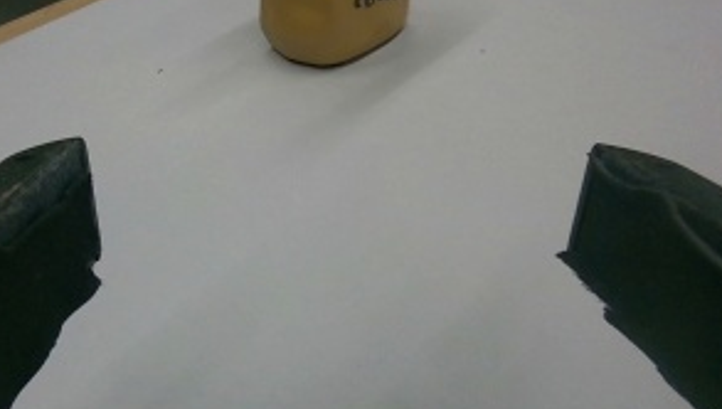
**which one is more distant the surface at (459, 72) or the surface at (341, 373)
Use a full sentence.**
Out of the surface at (459, 72) and the surface at (341, 373), the one further from the camera is the surface at (459, 72).

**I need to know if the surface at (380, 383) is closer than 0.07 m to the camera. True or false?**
false

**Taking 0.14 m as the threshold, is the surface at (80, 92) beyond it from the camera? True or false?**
true

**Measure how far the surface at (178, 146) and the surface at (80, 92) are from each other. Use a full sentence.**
The direct distance between the surface at (178, 146) and the surface at (80, 92) works out to 0.095 m.

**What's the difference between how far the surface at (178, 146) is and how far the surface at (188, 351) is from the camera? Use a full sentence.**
The additional distance from the camera to the surface at (178, 146), beyond the surface at (188, 351), is 0.080 m.

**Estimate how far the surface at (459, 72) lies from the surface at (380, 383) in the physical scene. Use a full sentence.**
The surface at (459, 72) lies at a distance from the surface at (380, 383) of about 0.170 m.

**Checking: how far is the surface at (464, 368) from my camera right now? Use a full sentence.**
From the look of it, the surface at (464, 368) is 0.153 m from the camera.

